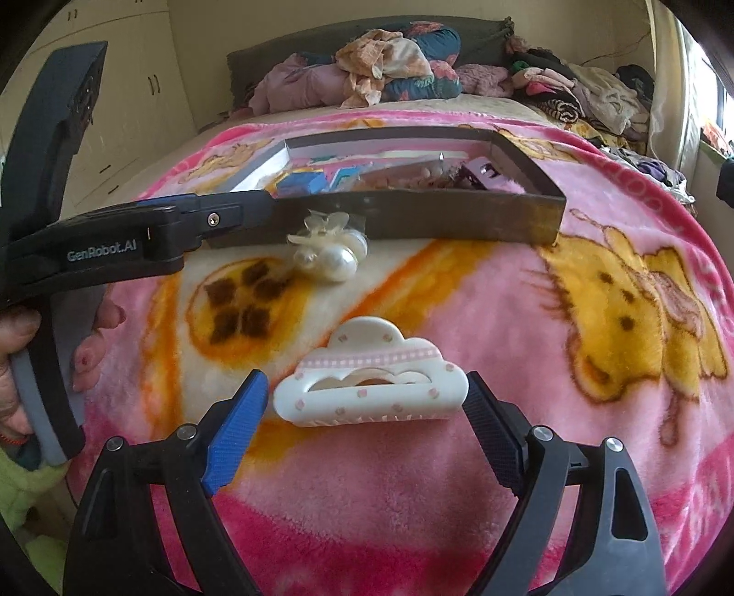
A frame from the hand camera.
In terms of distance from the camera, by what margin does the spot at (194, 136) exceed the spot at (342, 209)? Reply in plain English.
The distance from the camera to the spot at (194, 136) exceeds that to the spot at (342, 209) by 197.3 centimetres.

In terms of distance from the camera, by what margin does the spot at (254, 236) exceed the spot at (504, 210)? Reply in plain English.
The distance from the camera to the spot at (254, 236) exceeds that to the spot at (504, 210) by 4.7 centimetres.

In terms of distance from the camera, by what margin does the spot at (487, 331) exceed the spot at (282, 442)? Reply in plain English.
The distance from the camera to the spot at (487, 331) exceeds that to the spot at (282, 442) by 2.0 centimetres.

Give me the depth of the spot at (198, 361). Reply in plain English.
The range from the camera to the spot at (198, 361) is 14.6 centimetres.

